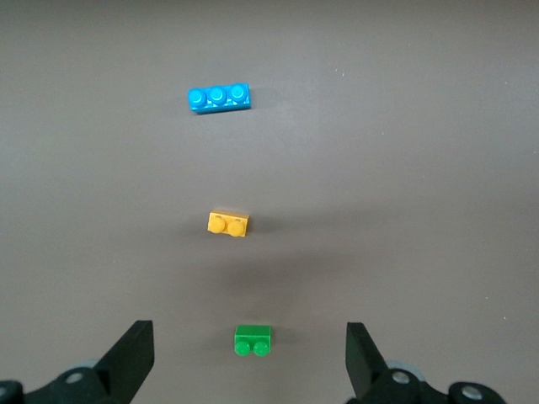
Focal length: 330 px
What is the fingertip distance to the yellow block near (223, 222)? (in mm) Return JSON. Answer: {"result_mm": 372}
